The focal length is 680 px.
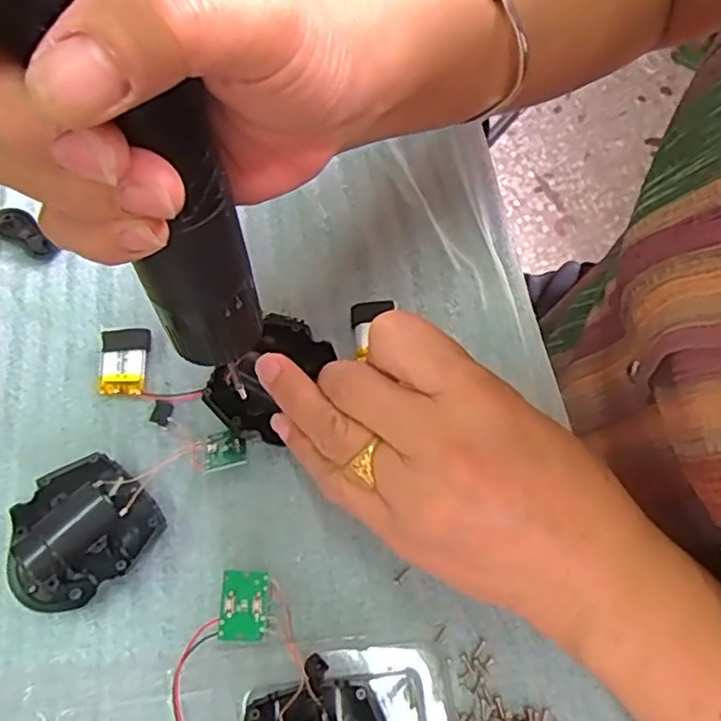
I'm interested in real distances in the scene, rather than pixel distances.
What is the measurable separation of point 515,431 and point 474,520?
0.032 meters

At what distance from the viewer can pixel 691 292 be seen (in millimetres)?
221

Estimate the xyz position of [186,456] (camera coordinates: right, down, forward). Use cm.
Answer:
(-7.5, 4.2, 29.4)

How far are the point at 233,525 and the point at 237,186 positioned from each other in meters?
0.145

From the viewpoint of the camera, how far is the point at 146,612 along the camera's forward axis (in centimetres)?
27.2

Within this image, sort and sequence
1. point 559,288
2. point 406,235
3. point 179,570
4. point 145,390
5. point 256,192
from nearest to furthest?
point 256,192, point 179,570, point 145,390, point 406,235, point 559,288

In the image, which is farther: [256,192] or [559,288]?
[559,288]

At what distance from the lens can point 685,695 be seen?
0.710 ft

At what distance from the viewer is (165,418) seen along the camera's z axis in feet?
0.985

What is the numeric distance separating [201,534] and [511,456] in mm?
138

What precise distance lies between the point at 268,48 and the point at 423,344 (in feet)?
0.371

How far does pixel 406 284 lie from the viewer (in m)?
0.331

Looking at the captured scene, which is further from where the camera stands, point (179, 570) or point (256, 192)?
point (179, 570)

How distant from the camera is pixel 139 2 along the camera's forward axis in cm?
12.8

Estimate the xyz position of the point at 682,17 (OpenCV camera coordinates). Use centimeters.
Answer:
(15.0, -15.9, 31.4)

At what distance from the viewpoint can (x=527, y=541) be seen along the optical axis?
0.743 feet

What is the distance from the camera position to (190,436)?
0.300 meters

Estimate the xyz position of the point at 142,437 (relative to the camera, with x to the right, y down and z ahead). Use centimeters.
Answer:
(-9.6, 3.4, 29.9)

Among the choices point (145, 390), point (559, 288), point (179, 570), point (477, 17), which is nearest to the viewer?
point (477, 17)

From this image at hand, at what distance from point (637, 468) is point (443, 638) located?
110 millimetres

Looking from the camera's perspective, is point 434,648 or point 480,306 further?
point 480,306

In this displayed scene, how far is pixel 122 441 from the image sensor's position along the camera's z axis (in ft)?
0.978

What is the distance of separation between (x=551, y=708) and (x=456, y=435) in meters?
0.122
